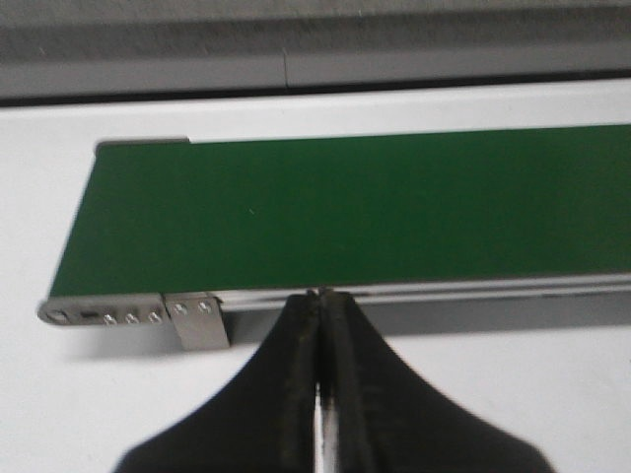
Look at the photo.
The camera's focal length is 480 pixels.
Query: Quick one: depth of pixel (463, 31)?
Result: 52.1 cm.
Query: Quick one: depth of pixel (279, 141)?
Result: 41.5 cm.
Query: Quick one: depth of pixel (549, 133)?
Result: 41.9 cm.
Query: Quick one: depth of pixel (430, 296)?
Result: 32.9 cm.
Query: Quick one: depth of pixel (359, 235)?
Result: 34.6 cm.
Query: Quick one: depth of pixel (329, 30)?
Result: 51.2 cm.
